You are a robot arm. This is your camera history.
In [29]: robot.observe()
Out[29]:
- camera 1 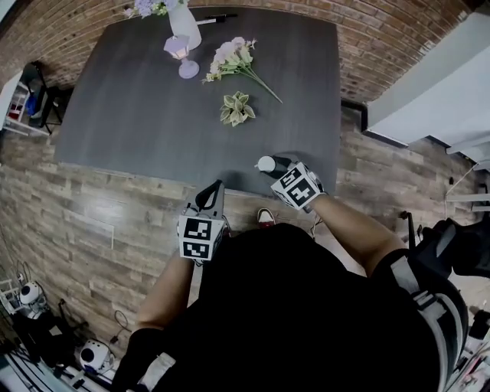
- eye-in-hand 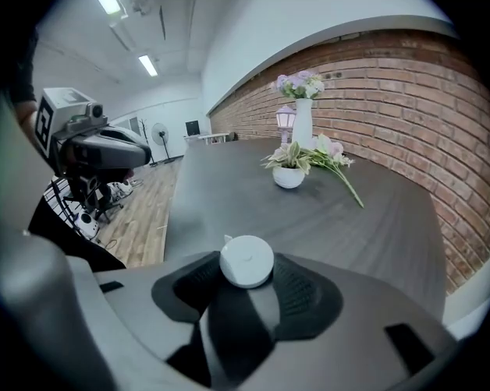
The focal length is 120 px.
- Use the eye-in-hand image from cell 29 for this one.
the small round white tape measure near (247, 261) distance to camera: 9 cm
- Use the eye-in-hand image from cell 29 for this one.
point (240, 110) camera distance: 150 cm
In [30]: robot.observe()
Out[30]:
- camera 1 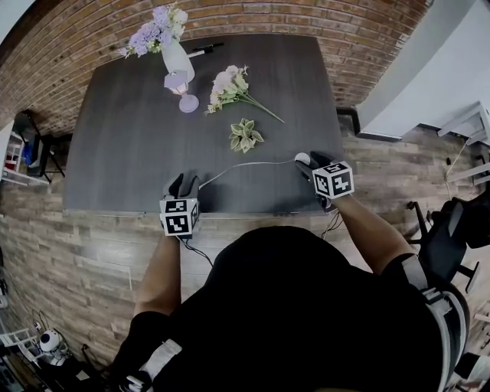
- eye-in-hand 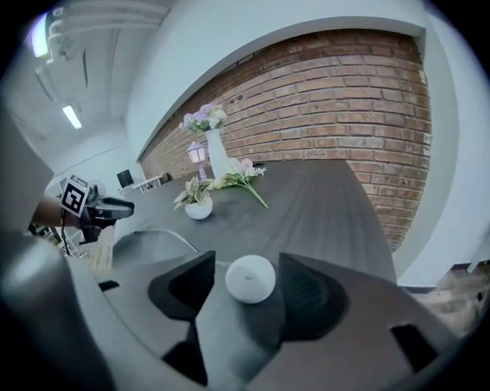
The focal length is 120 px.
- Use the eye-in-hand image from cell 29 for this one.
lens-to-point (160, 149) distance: 359 cm
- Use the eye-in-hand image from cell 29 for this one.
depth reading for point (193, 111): 342 cm
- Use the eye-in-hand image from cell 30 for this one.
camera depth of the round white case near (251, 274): 10 cm
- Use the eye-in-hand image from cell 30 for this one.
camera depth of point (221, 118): 48 cm
